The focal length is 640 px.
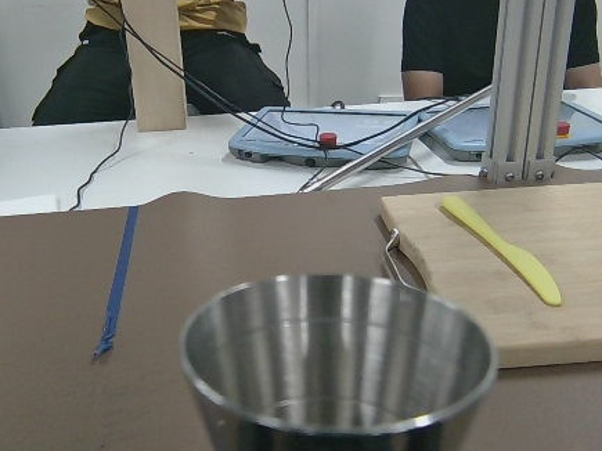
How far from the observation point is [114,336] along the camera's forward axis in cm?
44.7

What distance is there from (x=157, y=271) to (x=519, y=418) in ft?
0.96

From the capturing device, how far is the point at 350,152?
99.5 cm

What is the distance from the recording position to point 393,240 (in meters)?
0.55

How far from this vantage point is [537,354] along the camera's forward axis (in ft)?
1.34

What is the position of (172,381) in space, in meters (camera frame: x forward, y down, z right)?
(0.404, 0.097, -0.080)

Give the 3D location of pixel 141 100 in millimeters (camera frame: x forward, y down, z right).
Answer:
(1195, -237, -301)

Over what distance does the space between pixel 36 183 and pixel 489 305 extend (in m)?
0.78

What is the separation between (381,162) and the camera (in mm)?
1008

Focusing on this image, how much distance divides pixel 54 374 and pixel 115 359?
39 millimetres

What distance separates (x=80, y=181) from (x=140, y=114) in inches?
10.32

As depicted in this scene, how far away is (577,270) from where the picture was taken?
48.5 centimetres

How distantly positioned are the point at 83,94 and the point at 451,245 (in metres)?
1.11

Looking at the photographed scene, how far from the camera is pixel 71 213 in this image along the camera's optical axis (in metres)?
0.63

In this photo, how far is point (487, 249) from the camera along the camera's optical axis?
20.23 inches

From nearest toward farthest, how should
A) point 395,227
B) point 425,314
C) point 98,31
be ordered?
point 425,314 < point 395,227 < point 98,31

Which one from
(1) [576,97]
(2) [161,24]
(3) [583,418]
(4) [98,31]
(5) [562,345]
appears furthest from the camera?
(4) [98,31]

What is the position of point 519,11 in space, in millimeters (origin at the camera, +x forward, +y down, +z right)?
(595, -198, 202)

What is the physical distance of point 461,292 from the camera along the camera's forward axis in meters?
0.46

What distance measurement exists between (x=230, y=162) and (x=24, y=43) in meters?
1.62

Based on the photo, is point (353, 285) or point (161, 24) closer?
point (353, 285)

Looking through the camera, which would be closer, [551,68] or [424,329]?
[424,329]

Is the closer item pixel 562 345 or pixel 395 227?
pixel 562 345
